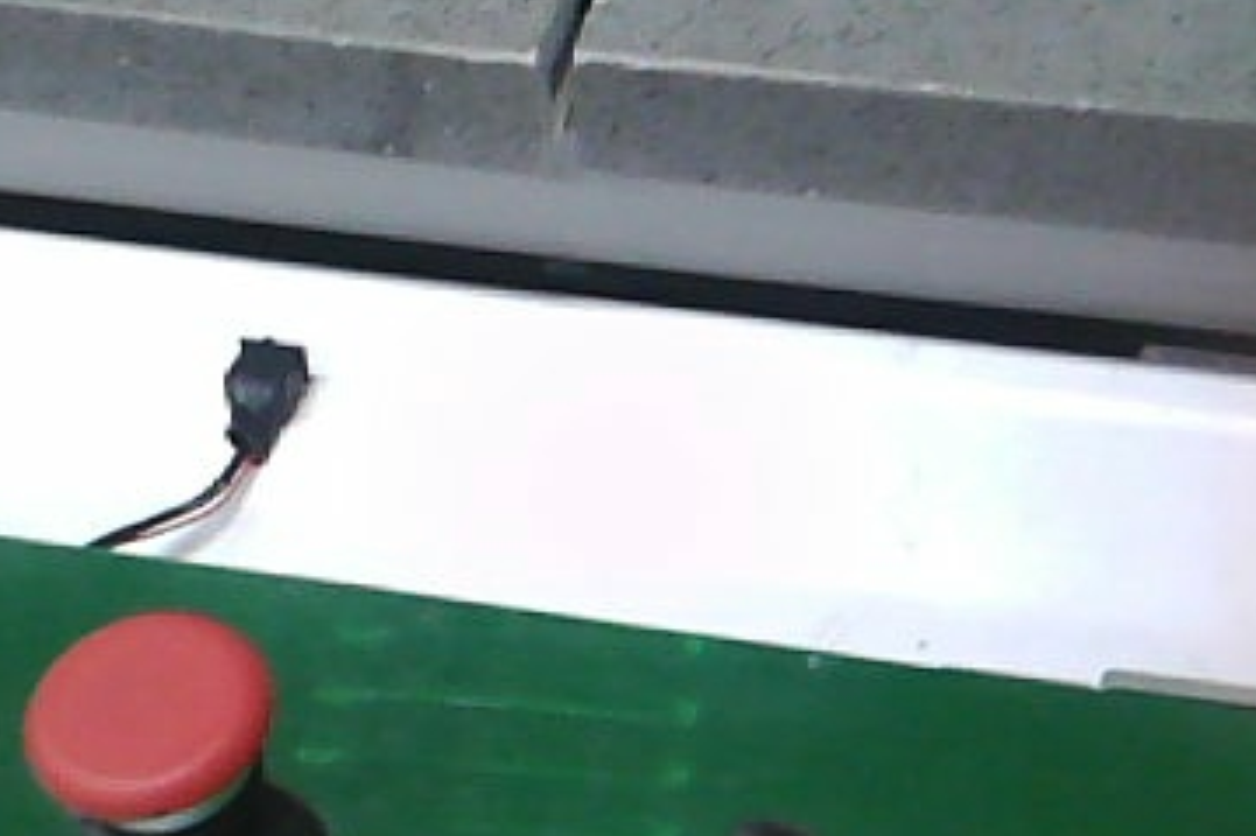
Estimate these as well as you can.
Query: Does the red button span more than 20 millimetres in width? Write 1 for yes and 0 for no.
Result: 1
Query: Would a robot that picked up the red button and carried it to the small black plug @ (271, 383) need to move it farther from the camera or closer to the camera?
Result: farther
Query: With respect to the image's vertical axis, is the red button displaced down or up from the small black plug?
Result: down
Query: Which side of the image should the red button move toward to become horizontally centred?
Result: right
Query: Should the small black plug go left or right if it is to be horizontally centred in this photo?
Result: right
